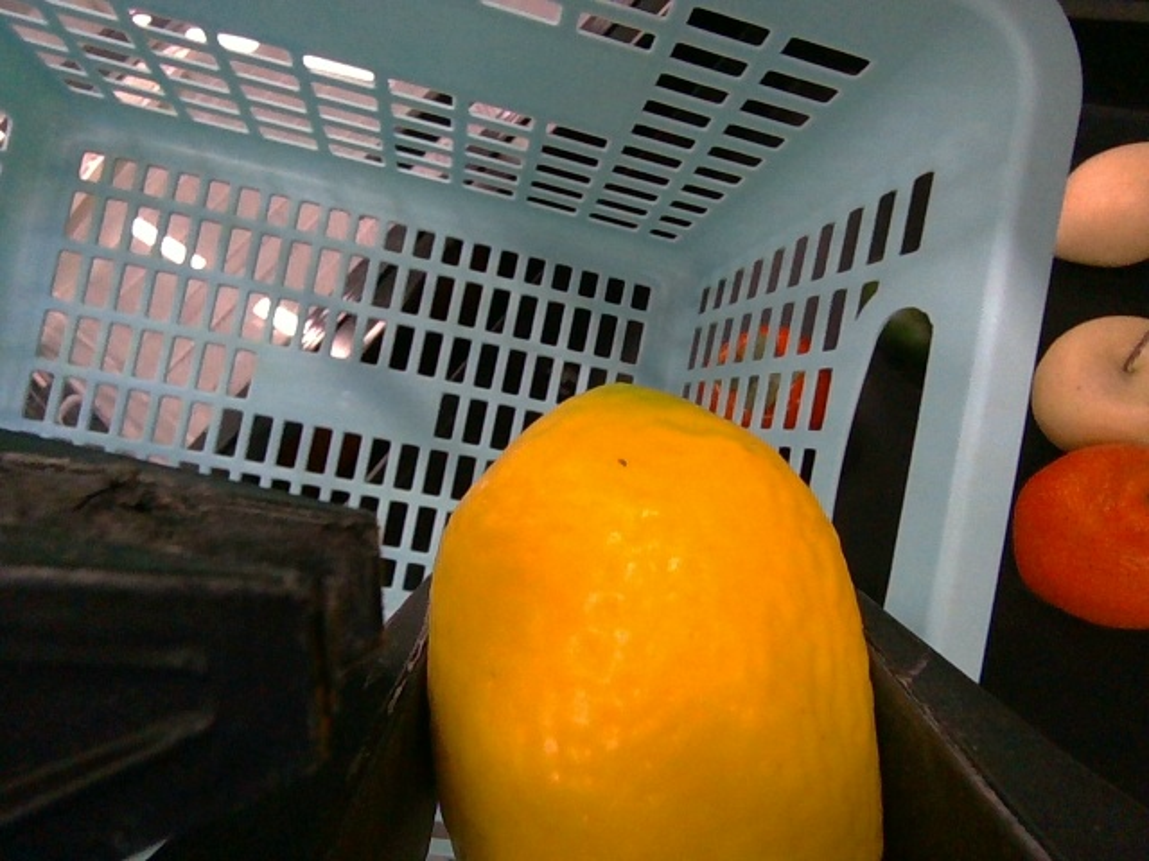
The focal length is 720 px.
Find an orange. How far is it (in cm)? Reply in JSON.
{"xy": [649, 668], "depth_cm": 6.4}
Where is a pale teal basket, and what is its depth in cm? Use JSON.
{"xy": [320, 243], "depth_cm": 32.5}
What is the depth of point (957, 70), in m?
0.187
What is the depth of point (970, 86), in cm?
18.7
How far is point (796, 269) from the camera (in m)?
0.266
